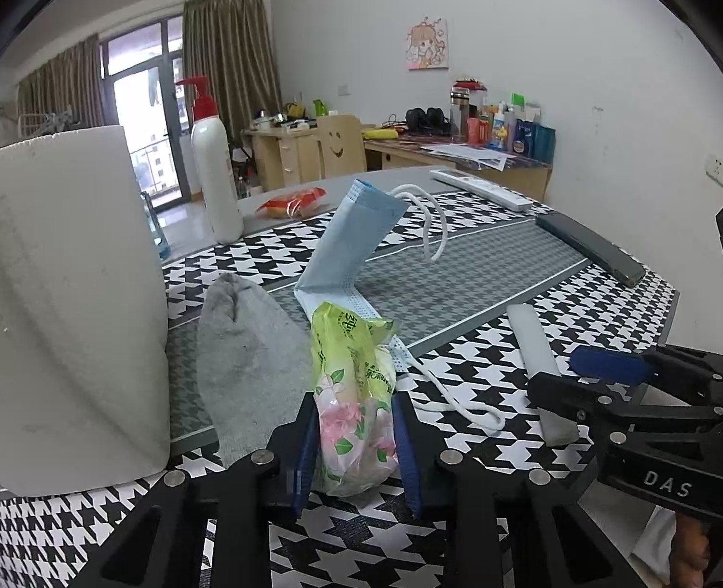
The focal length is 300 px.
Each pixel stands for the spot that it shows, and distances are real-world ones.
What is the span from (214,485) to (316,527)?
0.060m

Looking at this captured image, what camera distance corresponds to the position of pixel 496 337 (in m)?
0.184

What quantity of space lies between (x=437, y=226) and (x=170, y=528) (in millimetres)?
340

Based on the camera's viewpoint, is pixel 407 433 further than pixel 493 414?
No

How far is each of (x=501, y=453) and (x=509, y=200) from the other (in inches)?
14.25

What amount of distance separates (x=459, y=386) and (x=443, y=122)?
1.365 m

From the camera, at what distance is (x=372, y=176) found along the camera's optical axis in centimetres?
51.1

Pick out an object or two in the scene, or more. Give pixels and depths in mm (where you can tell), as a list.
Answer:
- red snack packet (291, 203): 346 mm
- white pump bottle (214, 176): 263 mm
- grey sock (250, 355): 167 mm
- folded blue face mask (349, 249): 194 mm
- big white foam block (59, 302)

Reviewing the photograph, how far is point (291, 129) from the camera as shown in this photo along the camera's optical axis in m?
1.610

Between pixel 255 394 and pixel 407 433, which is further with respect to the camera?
pixel 255 394

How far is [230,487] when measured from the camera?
58 mm

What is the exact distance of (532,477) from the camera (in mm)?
60

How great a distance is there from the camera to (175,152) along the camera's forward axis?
280.7 cm

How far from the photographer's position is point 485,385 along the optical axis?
0.153m

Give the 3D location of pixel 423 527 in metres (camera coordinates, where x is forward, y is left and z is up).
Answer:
(0.094, -0.027, -0.096)

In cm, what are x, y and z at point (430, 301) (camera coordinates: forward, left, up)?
(21.6, -5.1, -0.5)

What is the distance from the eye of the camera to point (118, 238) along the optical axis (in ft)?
0.416

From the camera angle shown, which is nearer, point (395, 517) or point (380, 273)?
point (395, 517)
